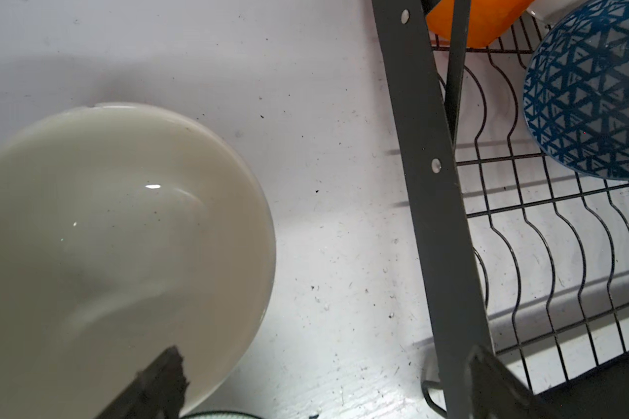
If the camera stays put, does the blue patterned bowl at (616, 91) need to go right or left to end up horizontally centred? left
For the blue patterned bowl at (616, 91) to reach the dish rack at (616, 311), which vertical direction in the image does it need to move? down
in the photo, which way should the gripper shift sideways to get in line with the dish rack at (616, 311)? right
